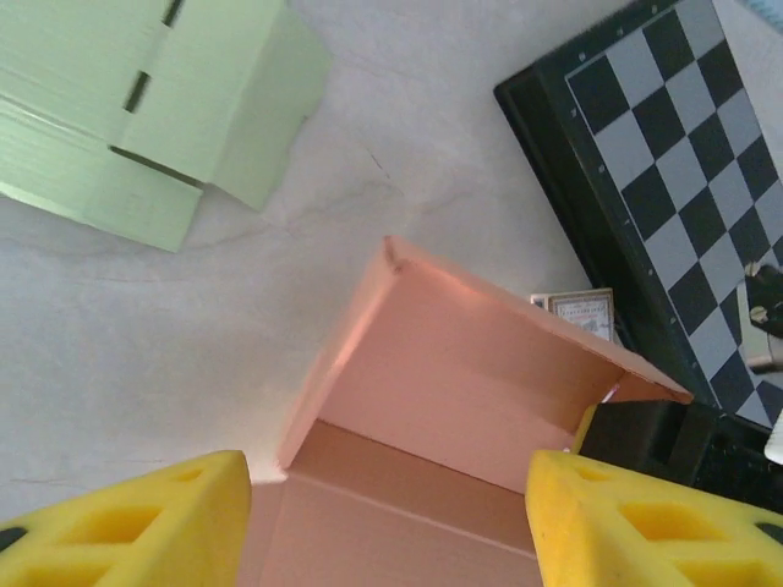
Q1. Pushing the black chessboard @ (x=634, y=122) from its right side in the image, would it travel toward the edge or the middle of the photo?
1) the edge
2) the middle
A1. 2

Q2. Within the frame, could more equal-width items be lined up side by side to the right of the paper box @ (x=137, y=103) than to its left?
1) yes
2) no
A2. 1

